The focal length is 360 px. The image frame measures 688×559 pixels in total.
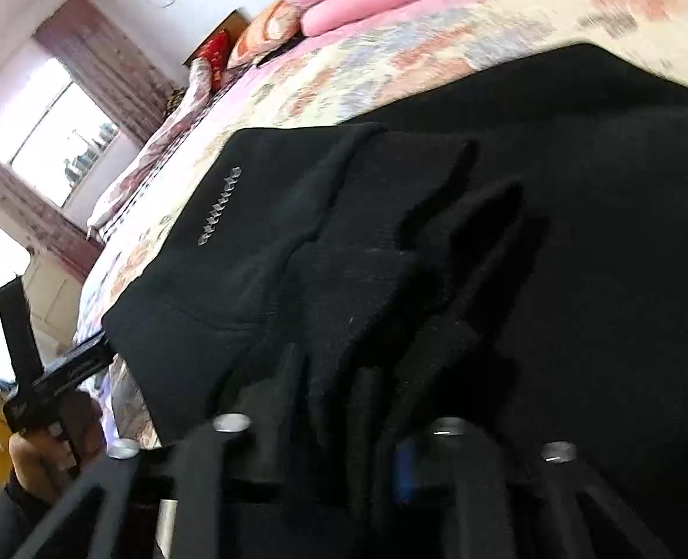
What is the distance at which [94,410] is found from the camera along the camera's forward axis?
0.809ft

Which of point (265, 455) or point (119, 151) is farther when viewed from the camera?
point (119, 151)

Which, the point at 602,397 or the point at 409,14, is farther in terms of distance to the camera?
the point at 409,14

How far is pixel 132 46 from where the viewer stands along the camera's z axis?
9.758 feet

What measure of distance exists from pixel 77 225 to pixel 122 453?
448.0 centimetres

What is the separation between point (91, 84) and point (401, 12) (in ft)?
12.653

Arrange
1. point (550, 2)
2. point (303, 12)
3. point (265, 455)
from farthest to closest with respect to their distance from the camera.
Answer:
point (303, 12)
point (550, 2)
point (265, 455)

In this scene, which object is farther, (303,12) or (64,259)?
(64,259)

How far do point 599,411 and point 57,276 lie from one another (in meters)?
4.515

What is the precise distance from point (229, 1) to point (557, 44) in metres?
2.875

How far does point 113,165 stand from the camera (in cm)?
343.4

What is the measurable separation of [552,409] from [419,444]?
0.052 m

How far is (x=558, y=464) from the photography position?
0.212ft

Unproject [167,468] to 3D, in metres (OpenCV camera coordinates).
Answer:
(-0.041, 0.044, 0.069)

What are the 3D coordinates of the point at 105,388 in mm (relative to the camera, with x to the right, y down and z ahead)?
(-473, 220, 589)

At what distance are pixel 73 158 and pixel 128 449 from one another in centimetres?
454.8

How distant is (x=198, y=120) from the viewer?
2.486m

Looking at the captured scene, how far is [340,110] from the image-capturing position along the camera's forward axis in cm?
33.9

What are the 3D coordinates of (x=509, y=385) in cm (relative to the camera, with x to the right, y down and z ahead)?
(5.6, 3.6, 11.1)

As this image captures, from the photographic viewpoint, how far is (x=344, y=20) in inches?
40.96

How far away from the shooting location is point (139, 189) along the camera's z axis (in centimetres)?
241.4

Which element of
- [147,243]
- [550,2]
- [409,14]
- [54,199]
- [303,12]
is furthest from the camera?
[54,199]

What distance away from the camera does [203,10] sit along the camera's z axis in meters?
2.258
